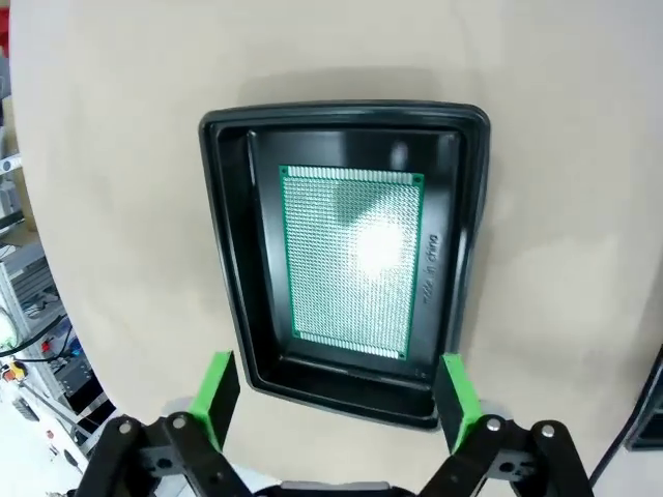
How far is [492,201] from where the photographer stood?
173 mm

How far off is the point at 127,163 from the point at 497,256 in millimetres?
258

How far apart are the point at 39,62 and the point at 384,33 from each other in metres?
0.323

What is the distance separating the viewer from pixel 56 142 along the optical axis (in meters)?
0.265

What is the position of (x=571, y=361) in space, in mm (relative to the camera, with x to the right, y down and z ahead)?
(150, 65, 193)

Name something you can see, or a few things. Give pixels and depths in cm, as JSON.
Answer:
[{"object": "lettering", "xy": [433, 260], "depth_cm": 19.6}]

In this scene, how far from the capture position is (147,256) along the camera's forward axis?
27.5 centimetres

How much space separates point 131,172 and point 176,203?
0.163 feet

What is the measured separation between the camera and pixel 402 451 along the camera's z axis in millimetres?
276

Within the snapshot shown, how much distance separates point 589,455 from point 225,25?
1.308 feet

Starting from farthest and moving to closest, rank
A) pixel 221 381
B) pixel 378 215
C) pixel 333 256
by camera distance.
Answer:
pixel 333 256 > pixel 378 215 > pixel 221 381

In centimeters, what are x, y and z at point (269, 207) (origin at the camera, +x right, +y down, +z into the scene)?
(-3.7, -3.0, 21.7)

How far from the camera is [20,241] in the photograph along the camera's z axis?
43.84 inches

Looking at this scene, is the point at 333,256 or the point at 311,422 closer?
the point at 333,256

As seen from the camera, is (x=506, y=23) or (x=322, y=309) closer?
(x=506, y=23)

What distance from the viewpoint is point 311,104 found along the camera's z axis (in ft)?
0.493

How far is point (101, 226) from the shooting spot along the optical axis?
28.4cm

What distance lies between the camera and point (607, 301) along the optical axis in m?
0.169
